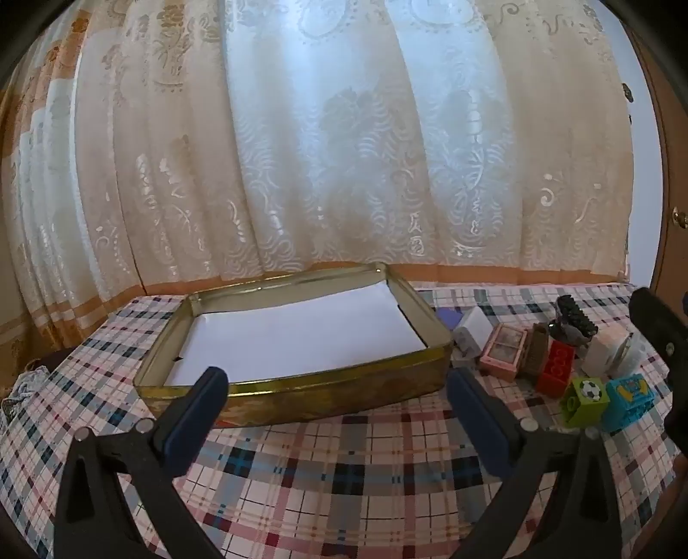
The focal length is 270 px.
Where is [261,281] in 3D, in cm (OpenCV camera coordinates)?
(-10.7, -1.8, 36.0)

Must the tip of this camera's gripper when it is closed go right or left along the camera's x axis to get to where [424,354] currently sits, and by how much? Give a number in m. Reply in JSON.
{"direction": "right", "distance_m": 0.068}

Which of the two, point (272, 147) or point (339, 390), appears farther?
point (272, 147)

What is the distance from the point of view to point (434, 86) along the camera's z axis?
0.25 m

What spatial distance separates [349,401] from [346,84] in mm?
381

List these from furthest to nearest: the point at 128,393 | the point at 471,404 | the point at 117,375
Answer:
the point at 117,375 → the point at 128,393 → the point at 471,404

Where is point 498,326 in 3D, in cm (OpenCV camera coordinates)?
(18.5, 3.7, 25.9)

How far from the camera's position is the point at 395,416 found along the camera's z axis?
19.5 centimetres

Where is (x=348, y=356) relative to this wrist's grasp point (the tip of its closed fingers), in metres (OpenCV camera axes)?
(0.012, 0.030, 0.135)

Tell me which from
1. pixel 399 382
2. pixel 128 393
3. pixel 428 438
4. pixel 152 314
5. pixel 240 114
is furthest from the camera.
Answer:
pixel 152 314

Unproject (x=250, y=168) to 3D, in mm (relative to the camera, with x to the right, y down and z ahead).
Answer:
(-121, -175, 324)

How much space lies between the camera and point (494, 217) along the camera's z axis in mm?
328

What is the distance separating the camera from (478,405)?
7.4 centimetres

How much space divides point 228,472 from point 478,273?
42.0 centimetres

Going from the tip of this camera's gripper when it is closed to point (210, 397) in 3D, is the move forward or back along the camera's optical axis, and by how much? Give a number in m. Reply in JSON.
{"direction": "back", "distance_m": 0.047}

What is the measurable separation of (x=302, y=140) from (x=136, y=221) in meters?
0.36

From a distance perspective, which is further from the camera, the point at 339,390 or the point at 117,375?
the point at 117,375

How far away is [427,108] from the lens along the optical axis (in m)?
0.28

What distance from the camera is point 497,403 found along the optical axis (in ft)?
0.23

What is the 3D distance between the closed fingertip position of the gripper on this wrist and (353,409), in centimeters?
9.6

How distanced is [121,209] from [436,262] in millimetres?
606

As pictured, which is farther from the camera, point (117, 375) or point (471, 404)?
point (117, 375)

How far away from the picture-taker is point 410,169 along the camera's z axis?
1.017 feet

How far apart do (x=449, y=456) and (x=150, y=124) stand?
0.60m

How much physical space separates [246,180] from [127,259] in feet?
1.19

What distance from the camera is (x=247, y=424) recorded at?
0.19 meters

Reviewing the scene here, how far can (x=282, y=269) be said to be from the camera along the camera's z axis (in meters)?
0.41
